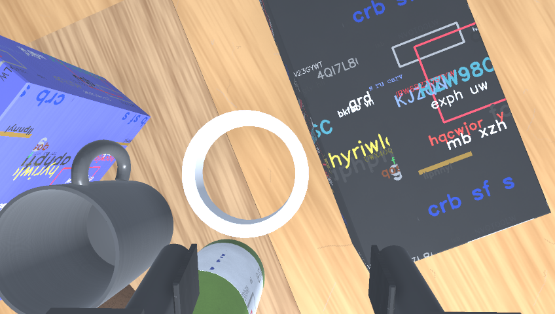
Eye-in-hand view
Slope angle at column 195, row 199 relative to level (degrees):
0 deg
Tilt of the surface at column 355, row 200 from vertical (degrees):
90 deg
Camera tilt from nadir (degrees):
4 deg
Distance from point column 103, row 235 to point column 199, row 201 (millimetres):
93 millimeters
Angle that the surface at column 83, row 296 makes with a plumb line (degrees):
0 deg
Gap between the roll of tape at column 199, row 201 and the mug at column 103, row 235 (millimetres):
22 millimeters
